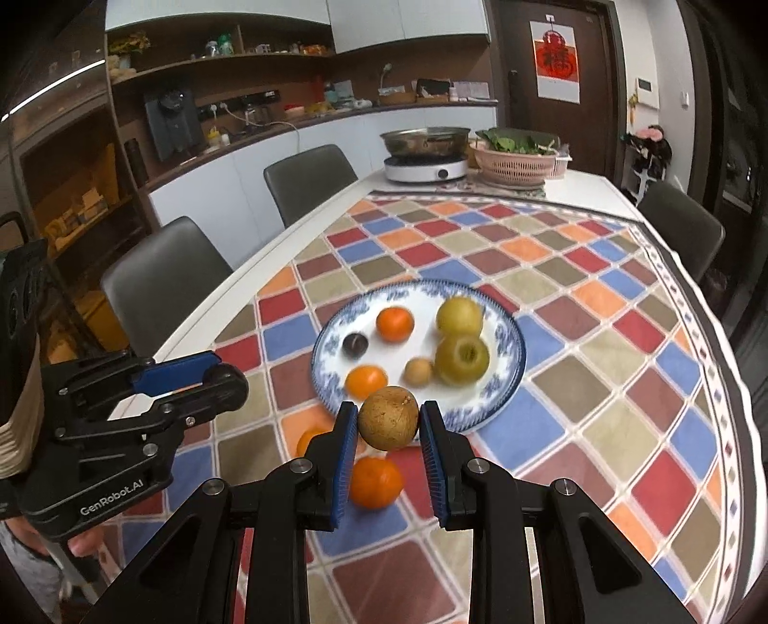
I'd like to know which is nearer the camera: the bigger orange @ (393,321) or the blue-and-white plate.
(A) the blue-and-white plate
(B) the bigger orange

(A) the blue-and-white plate

How wide does the hand have to open to take the bigger orange @ (393,321)?
(A) 0.04 meters
(B) 0.06 meters

(A) 0.04 meters

Which is closest to the camera between the small brown fruit @ (388,419) and the pink basket @ (499,167)?
(A) the pink basket
(B) the small brown fruit

(B) the small brown fruit

